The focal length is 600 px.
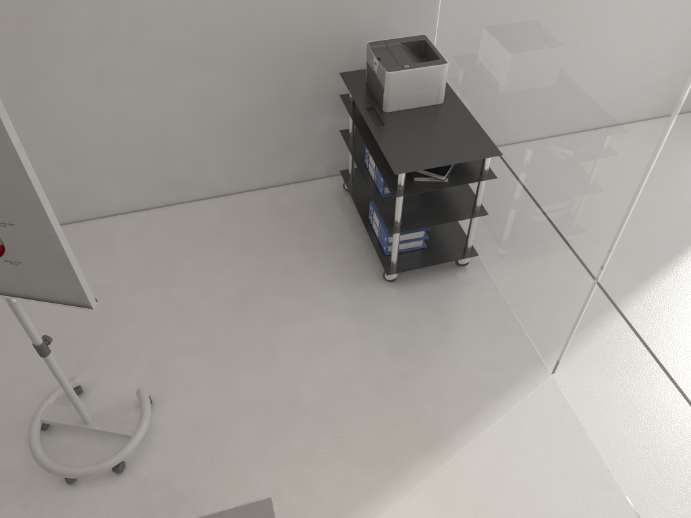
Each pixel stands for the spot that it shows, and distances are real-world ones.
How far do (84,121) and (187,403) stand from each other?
5.61ft

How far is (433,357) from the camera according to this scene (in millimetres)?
3158

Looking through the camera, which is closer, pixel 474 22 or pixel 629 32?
pixel 629 32

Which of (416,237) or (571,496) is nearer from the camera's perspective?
(571,496)

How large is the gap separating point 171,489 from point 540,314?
1.97 metres

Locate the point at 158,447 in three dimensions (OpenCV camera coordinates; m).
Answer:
(-0.88, 0.88, 2.81)

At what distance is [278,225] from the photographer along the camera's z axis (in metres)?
3.84

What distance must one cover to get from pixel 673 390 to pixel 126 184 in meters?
3.17

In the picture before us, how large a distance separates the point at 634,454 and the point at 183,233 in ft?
9.07

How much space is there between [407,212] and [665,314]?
4.71ft

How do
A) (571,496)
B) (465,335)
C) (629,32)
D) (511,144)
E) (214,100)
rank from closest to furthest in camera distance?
1. (629,32)
2. (571,496)
3. (511,144)
4. (465,335)
5. (214,100)

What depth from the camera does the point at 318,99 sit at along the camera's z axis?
3725 mm

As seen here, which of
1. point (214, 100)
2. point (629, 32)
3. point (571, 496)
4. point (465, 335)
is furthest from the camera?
point (214, 100)

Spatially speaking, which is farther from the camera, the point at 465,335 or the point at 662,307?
the point at 465,335

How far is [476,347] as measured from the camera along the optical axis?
10.5 feet

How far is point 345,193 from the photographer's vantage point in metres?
4.07

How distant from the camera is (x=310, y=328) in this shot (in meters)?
3.28

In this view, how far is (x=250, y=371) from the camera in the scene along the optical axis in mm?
3094

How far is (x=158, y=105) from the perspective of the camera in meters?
3.46

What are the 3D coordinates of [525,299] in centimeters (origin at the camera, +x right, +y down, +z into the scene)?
(96, 22, 320)

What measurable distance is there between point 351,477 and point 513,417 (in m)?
0.85

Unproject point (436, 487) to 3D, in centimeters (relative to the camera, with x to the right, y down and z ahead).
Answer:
(41, 102, 268)

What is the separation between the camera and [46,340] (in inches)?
92.8
